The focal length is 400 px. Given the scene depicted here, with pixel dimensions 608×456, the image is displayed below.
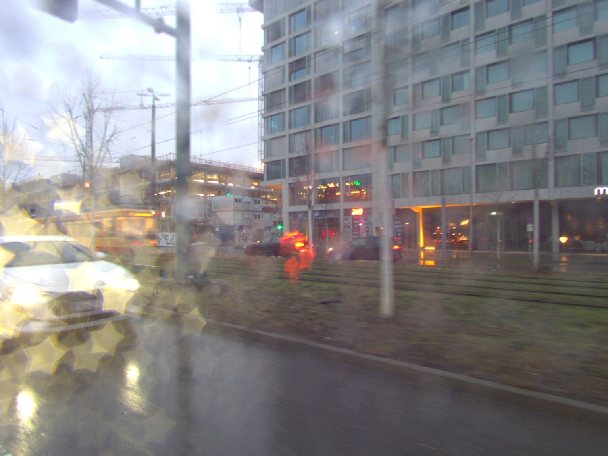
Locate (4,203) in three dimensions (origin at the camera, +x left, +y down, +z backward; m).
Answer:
(14.35, -1.15, -18.29)

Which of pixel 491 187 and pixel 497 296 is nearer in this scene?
pixel 497 296

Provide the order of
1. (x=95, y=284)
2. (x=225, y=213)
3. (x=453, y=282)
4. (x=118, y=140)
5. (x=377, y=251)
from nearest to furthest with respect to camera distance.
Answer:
(x=95, y=284) → (x=453, y=282) → (x=118, y=140) → (x=377, y=251) → (x=225, y=213)

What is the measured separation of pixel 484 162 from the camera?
1376 inches

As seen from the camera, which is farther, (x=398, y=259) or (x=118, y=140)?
(x=398, y=259)

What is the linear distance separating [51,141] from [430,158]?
33.2 metres

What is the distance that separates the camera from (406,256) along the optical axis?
68.5 feet

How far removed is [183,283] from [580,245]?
34.5 meters

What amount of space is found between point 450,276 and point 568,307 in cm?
528

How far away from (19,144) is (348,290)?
18.9 m

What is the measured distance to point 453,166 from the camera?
36.6 metres

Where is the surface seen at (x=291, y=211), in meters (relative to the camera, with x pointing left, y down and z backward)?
(1.62, -2.09, -51.22)

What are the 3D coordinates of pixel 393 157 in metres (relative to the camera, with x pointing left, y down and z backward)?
(-9.02, -6.93, -40.47)

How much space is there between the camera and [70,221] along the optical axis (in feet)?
99.0

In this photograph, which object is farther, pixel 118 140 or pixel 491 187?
pixel 491 187

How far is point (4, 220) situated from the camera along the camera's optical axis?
60.3ft

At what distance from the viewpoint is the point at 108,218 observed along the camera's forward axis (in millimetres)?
25472

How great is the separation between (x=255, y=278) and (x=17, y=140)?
606 inches

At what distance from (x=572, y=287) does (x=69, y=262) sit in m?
10.8

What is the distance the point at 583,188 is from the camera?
30.6 metres

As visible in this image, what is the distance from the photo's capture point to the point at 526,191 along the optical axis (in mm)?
32915

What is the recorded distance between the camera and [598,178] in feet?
99.5

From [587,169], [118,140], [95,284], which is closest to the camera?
[95,284]
